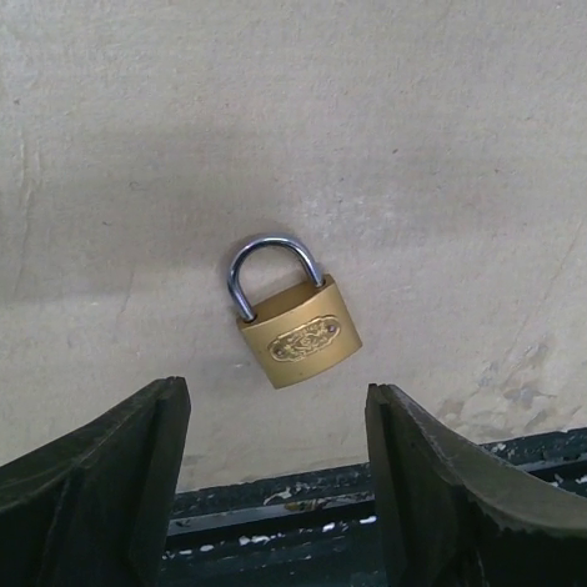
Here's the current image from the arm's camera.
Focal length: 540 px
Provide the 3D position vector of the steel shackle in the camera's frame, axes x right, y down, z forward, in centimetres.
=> (-0.8, -2.1, 17.7)
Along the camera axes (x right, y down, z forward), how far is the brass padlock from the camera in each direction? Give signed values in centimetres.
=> (-0.2, 0.8, 18.6)
